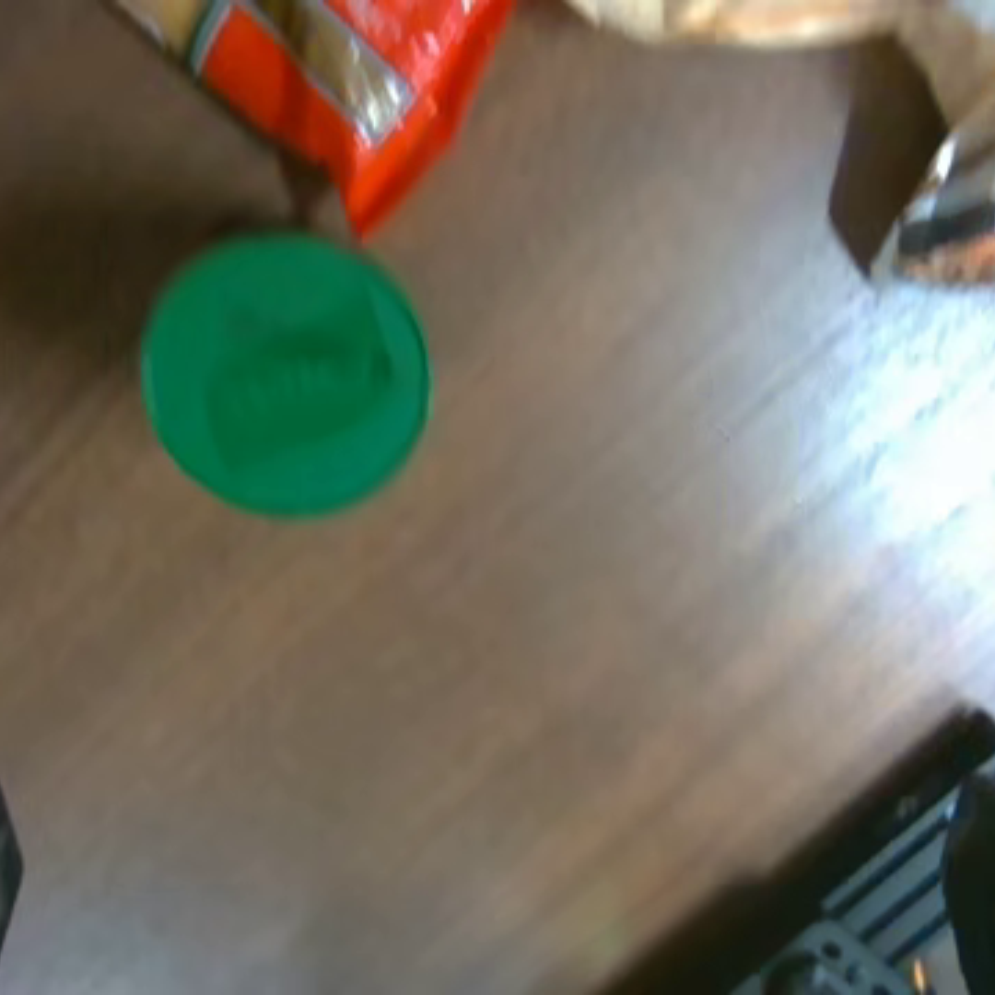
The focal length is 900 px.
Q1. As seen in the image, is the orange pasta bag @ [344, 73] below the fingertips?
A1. no

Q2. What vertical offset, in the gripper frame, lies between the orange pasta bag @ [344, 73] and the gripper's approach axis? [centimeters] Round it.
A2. 7 centimetres up

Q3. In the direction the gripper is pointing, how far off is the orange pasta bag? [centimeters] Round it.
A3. 18 centimetres

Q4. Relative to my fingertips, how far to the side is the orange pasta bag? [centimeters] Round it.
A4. 4 centimetres left

